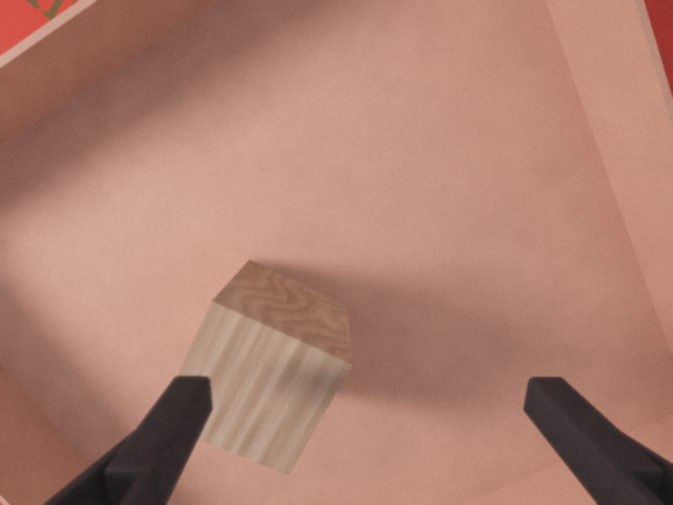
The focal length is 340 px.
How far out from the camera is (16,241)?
0.129 metres

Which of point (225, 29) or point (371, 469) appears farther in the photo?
point (371, 469)

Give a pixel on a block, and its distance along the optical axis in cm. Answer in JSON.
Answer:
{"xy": [269, 364], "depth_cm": 9.5}

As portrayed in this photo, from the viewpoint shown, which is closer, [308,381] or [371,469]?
[308,381]

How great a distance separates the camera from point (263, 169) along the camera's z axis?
0.123 m

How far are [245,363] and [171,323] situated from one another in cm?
5.9

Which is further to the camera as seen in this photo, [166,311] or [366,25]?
[166,311]

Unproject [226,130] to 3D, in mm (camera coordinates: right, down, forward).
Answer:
(-39, -43, 120)

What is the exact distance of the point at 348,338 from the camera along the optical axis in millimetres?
110

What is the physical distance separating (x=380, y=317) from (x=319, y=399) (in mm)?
49

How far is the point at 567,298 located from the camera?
0.137 meters

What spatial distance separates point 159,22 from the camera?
105 mm

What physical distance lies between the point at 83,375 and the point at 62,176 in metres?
0.081

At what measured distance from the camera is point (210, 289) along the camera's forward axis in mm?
134

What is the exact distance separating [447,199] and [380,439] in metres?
0.108

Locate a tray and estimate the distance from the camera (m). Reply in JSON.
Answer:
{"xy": [359, 195], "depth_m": 0.126}

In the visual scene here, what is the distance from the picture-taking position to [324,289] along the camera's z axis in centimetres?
13.5

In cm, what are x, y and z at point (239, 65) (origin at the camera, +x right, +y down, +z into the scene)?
(-3.3, -6.3, 11.5)

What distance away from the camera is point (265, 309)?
3.94 inches
